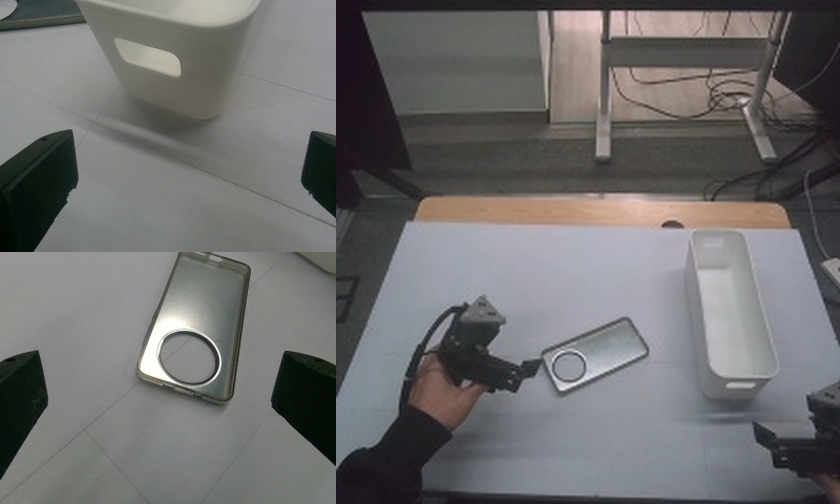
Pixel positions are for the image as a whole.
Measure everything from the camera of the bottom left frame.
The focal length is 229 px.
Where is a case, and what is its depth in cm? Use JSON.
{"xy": [195, 331], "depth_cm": 21.1}
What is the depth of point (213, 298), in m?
0.23
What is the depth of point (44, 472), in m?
0.15
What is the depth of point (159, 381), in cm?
18.7
